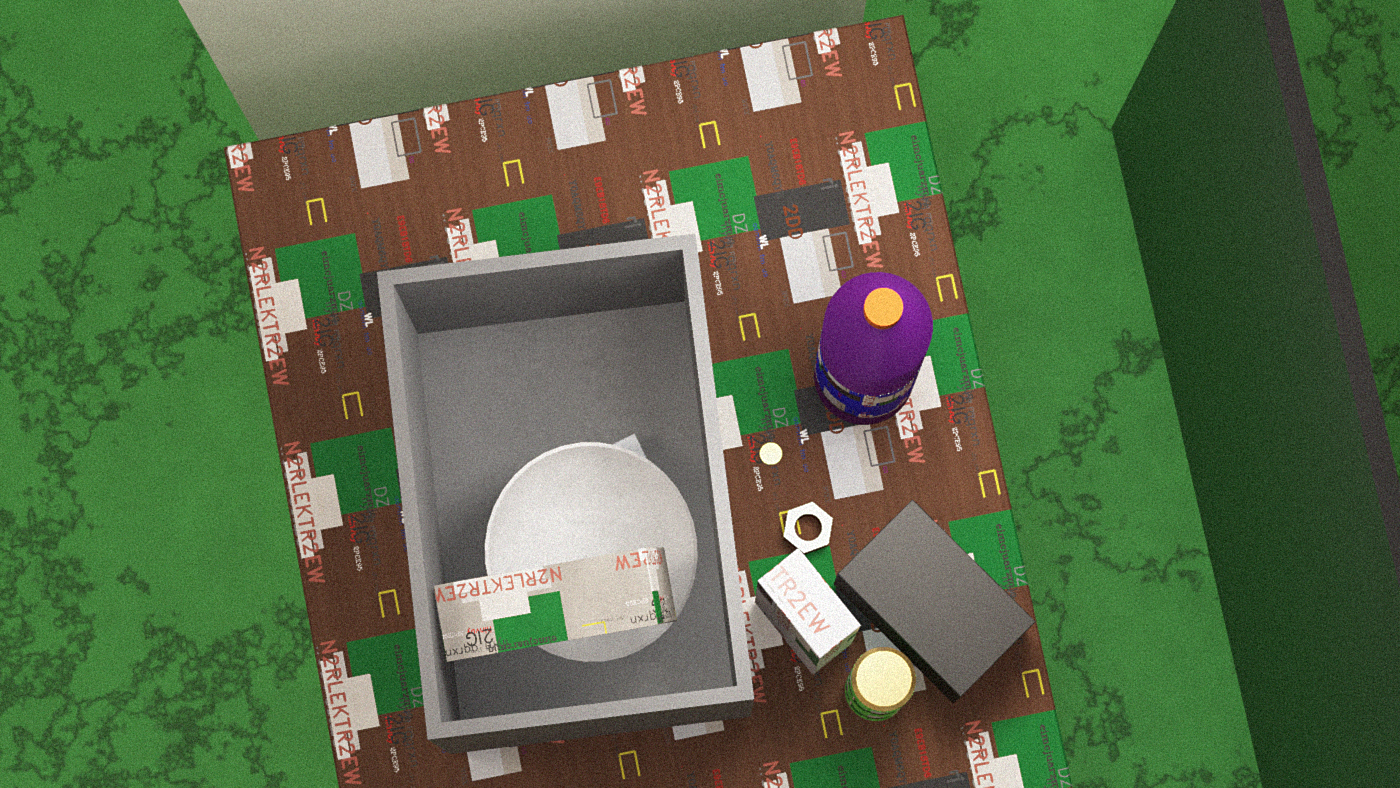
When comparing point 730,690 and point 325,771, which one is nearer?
point 730,690

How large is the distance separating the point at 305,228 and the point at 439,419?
0.21 metres

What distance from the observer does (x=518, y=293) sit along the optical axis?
2.62 metres

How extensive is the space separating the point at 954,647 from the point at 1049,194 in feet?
3.11

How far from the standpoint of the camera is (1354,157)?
11.295 feet

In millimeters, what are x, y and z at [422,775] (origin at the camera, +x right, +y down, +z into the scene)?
(-238, 328, 2679)

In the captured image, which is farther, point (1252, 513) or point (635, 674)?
point (1252, 513)

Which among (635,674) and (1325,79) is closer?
(635,674)

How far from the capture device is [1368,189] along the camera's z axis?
3.44 m

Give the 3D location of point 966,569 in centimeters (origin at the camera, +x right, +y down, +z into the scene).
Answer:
(22.4, 14.7, 262.3)

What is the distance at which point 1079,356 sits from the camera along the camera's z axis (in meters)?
3.41

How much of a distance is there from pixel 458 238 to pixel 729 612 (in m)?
0.48

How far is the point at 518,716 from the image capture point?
2.47 metres

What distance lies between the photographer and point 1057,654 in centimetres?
335.3

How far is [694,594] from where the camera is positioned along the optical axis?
270.2cm

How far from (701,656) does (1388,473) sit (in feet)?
1.97

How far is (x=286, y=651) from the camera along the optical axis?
3356 millimetres
